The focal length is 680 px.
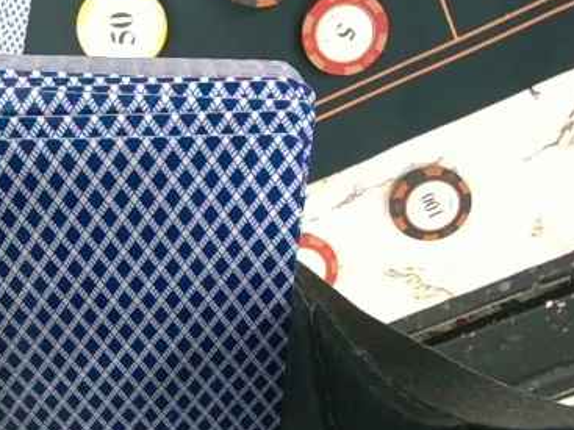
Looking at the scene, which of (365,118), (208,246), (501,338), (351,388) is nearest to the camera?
(351,388)

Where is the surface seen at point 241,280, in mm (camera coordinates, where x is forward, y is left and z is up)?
(112, 8, -11)

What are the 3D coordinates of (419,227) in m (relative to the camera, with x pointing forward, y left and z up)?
(0.372, -0.066, -0.006)

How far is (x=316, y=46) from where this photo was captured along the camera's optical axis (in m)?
0.328

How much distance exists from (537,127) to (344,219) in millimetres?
106

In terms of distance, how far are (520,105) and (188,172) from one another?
0.296 meters

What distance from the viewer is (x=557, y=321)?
41.5 centimetres

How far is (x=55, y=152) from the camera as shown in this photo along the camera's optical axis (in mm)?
97

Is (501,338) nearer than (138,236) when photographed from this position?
No

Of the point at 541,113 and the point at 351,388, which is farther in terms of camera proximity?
the point at 541,113

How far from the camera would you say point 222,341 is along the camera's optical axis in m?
0.116

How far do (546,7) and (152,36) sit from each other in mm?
188

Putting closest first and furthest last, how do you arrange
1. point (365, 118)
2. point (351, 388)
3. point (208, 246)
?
point (351, 388) → point (208, 246) → point (365, 118)

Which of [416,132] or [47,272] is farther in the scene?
[416,132]

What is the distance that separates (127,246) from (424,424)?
0.056 metres

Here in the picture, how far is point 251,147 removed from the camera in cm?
10.2

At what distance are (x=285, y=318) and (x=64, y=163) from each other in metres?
0.046

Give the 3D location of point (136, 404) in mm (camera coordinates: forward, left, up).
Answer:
(119, 27, -34)

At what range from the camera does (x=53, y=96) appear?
0.095 m

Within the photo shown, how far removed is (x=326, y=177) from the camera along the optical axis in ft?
1.193

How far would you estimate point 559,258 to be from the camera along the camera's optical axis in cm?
40.0

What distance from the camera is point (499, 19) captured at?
1.135 feet

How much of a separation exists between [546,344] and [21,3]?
0.342m
